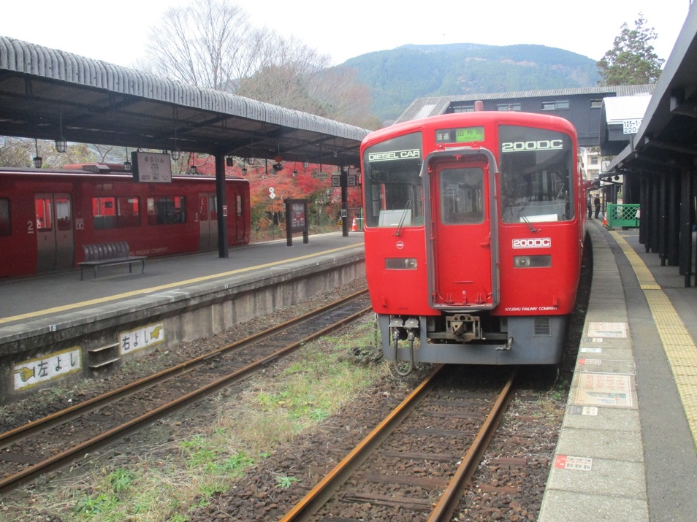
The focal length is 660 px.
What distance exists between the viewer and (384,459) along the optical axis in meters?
5.37

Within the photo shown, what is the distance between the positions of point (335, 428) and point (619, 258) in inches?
483

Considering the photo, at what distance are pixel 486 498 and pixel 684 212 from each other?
8995mm

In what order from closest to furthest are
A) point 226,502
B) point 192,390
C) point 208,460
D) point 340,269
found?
1. point 226,502
2. point 208,460
3. point 192,390
4. point 340,269

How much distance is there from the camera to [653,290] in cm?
1059

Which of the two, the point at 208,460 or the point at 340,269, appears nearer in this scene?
the point at 208,460

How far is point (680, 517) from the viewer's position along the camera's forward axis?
10.9 ft

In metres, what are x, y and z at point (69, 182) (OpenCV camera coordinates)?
(-6.33, -1.79, 14.89)

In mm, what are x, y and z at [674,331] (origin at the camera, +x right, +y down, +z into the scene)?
(3713, 798, 7428)

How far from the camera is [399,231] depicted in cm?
686

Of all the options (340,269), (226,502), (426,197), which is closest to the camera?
(226,502)

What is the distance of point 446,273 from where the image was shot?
6.75 metres

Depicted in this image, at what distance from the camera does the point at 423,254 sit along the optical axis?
6.78m

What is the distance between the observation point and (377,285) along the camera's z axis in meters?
7.12

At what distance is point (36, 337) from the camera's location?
7.98 m

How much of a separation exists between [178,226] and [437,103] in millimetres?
25799

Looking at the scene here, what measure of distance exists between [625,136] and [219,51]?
2390cm

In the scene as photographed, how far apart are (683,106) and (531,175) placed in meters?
1.73

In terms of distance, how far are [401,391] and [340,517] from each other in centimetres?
289

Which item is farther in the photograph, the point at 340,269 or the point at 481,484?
the point at 340,269

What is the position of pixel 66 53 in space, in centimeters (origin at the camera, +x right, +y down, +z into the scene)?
(-390, -287, 909)

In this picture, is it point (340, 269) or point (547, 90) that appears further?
point (547, 90)

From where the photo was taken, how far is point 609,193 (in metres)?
42.0
